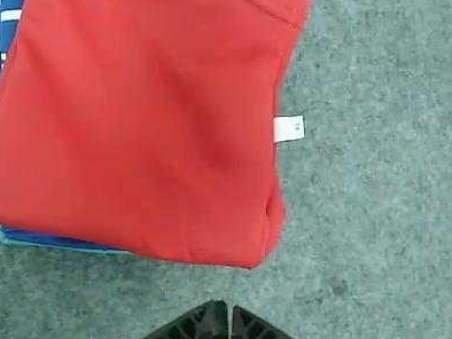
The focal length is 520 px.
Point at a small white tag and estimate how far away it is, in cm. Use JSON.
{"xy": [289, 131], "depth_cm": 27.4}
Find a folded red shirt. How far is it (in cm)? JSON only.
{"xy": [137, 107], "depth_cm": 25.5}
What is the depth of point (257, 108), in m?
0.272
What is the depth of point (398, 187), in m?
0.413
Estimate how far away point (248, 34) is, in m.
0.273
